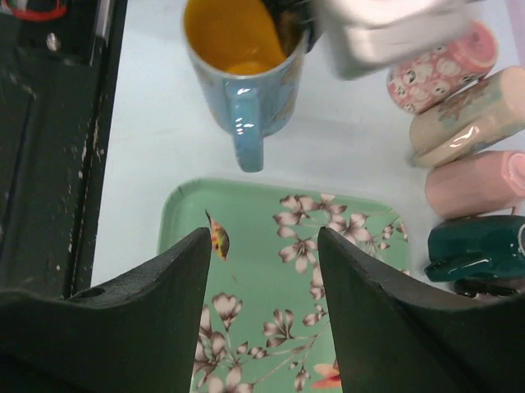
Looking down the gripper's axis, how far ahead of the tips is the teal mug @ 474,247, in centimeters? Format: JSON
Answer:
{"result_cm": 11.2}
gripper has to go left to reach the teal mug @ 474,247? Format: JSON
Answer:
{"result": false}
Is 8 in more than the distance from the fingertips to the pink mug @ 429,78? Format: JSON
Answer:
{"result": false}
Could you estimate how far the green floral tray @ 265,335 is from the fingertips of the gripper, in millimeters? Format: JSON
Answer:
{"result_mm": 239}
